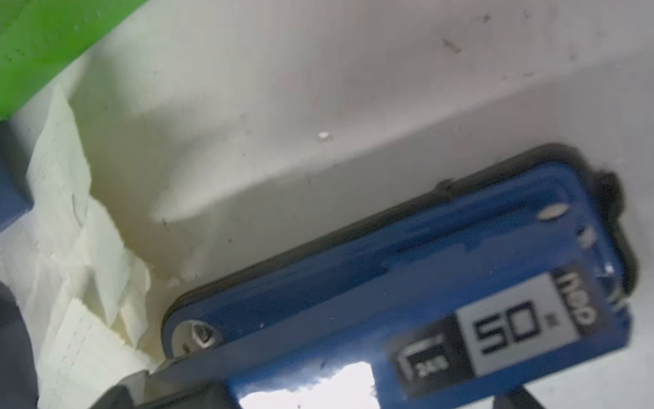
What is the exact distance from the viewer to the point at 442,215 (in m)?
0.119

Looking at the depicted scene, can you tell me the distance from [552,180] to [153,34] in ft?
0.386

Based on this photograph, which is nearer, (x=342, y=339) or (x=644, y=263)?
(x=342, y=339)

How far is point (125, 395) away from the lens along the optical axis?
88mm

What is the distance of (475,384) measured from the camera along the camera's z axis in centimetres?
9.7

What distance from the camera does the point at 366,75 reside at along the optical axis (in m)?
0.120

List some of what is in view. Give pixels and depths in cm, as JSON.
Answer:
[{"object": "blue-black stapler", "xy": [379, 343], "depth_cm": 9.7}]

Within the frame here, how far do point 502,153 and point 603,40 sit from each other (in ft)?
0.102

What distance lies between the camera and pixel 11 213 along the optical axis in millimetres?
163

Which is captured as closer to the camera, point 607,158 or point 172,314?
point 607,158

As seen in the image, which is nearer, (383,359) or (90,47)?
(383,359)

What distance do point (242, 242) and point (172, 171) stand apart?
1.32 inches

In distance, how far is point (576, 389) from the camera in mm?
136

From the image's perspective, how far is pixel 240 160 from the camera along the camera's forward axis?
0.142 m

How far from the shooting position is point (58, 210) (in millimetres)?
169

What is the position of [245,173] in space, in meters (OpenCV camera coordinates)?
(-0.026, -0.010, 0.143)

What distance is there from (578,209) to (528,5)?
4.4 cm

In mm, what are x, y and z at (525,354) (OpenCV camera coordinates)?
(37, 26, 95)
